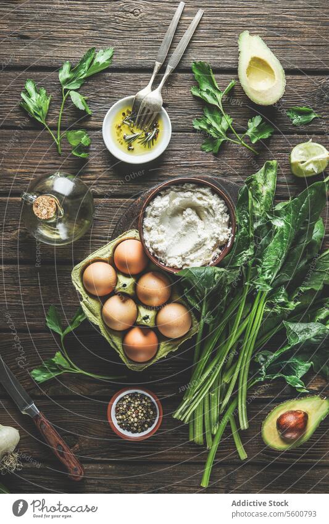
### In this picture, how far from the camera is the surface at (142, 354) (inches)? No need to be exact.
35 in.

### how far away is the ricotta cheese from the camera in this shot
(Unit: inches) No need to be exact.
36 in.

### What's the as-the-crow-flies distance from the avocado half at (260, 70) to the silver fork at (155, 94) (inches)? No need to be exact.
6 in.

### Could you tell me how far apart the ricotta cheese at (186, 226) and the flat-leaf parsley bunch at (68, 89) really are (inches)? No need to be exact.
10 in.

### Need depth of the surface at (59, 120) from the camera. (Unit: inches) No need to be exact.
38 in.

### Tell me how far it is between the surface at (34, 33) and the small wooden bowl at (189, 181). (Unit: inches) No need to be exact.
12 in.

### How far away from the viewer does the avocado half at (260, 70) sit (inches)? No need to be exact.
38 in.

